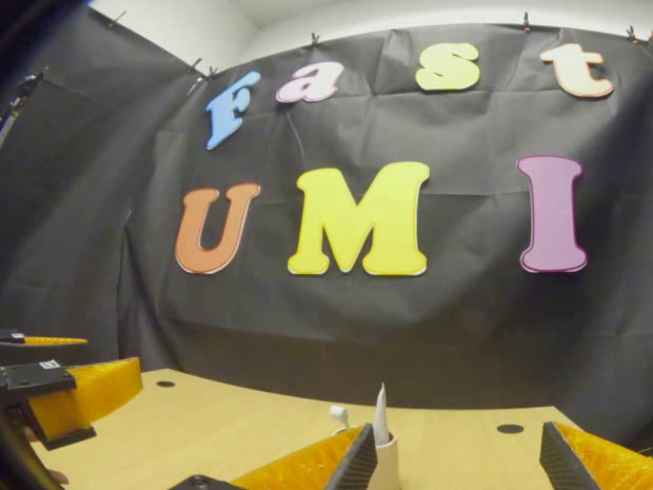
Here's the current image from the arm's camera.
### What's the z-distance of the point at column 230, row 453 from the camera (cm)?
46.9 centimeters

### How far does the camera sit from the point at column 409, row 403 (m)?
0.691 meters

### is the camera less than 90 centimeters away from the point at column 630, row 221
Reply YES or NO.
YES

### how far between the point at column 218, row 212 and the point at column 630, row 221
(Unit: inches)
45.3 inches

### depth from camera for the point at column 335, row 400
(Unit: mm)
767 millimeters

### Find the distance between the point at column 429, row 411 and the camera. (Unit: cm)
65.4 centimeters

